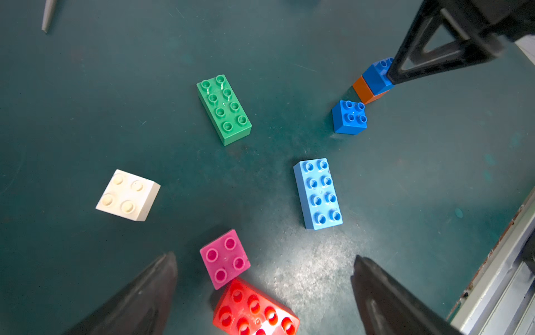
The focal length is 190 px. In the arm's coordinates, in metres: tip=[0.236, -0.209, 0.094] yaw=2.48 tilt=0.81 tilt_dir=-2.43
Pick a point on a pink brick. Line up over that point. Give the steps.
Pink brick: pixel (223, 255)
Spot straight below the gripper: (246, 252)
Gap right in the image ≈ -0.021 m
Gap up in the image ≈ 0.000 m
Image right, in the arm's axes = (cos(yaw), sin(yaw)) = (cos(2.48), sin(2.48)) = (-0.789, 0.614)
Image up, in the arm's axes = (-sin(yaw), cos(yaw)) = (-0.614, -0.789)
Move = gap right · image right + gap up · image up = -0.021 · (-0.789, 0.614) + 0.000 · (-0.614, -0.789) = (0.017, -0.013) m
Target = tip + move = (0.236, -0.209) + (0.017, -0.013) = (0.253, -0.222) m
Length of the move = √(0.017² + (-0.013)²) = 0.021 m
Lined up to begin with (within 0.02 m)? 0.021 ≥ 0.02, so no
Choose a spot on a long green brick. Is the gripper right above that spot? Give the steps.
Long green brick: pixel (231, 122)
Spot straight below the gripper: (246, 252)
Gap right in the image ≈ -0.022 m
Gap up in the image ≈ 0.112 m
Image right, in the arm's axes = (cos(yaw), sin(yaw)) = (cos(2.48), sin(2.48)) = (-0.789, 0.614)
Image up, in the arm's axes = (-sin(yaw), cos(yaw)) = (-0.614, -0.789)
Move = gap right · image right + gap up · image up = -0.022 · (-0.789, 0.614) + 0.112 · (-0.614, -0.789) = (-0.051, -0.102) m
Target = tip + move = (0.236, -0.209) + (-0.051, -0.102) = (0.185, -0.311) m
Length of the move = √((-0.051)² + (-0.102)²) = 0.114 m
Lined up (within 0.02 m)? 0.114 ≥ 0.02, so no
